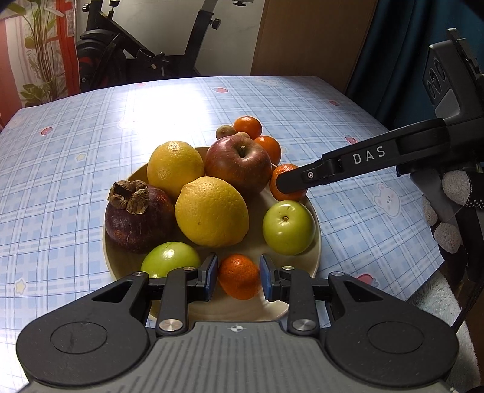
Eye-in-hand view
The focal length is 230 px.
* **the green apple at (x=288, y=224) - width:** 4.5 cm.
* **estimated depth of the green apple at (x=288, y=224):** 18.0 cm.
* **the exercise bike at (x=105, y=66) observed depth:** 81.5 cm.
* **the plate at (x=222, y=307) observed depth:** 15.5 cm.
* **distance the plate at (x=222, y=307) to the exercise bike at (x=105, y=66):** 119.1 cm.
